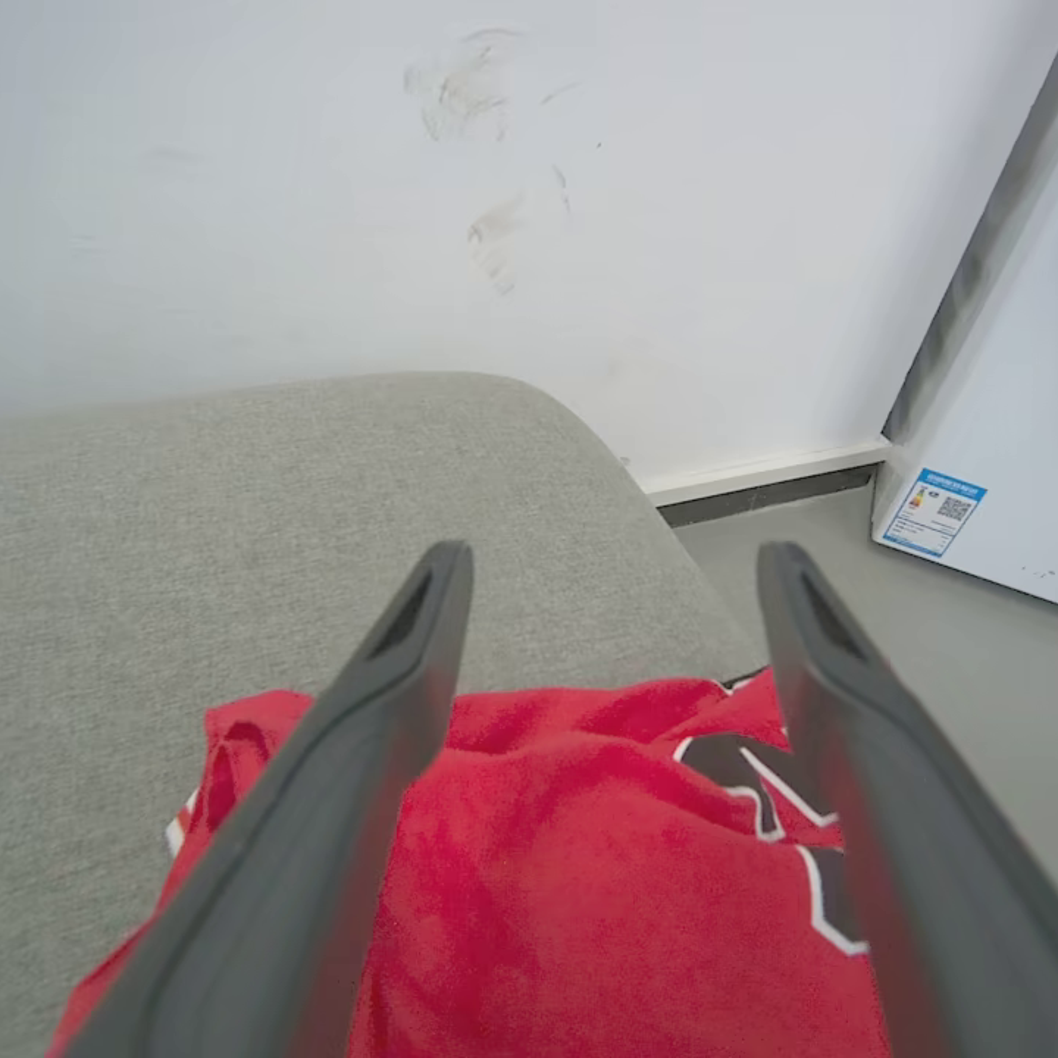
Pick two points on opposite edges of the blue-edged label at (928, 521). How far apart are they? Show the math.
Physical size ~ 9.6 cm
Endpoints: (911, 550), (956, 478)
Size in the image = sqrt((956 - 911)**2 + (550 - 478)**2) = 85 px
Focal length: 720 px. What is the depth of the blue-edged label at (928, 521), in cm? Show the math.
Distance = focal length * physical size / size in the image = 720 * 9.6 / 85 = 81.3 cm
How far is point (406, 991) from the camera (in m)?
0.14
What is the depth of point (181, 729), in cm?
21.5
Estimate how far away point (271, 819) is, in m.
0.07
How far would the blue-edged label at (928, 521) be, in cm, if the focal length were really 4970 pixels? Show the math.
Distance = focal length * physical size / size in the image = 4970 * 9.6 / 85 = 561.3 cm
